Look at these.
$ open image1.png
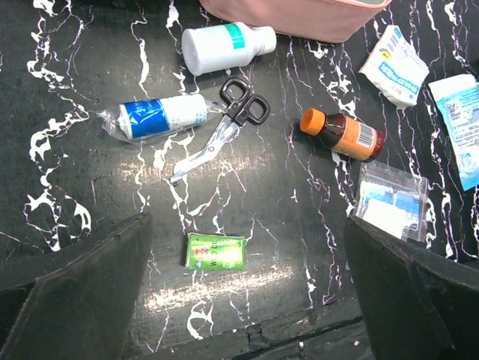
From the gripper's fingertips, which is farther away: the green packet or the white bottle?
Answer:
the white bottle
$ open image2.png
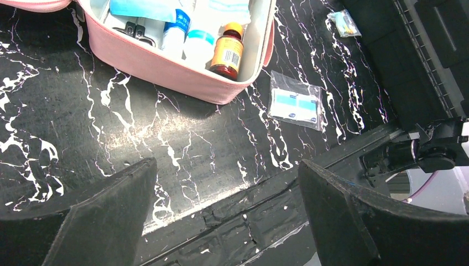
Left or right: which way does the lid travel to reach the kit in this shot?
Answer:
left
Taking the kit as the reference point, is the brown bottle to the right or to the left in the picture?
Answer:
right
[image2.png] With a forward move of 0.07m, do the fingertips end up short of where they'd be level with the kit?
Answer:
yes
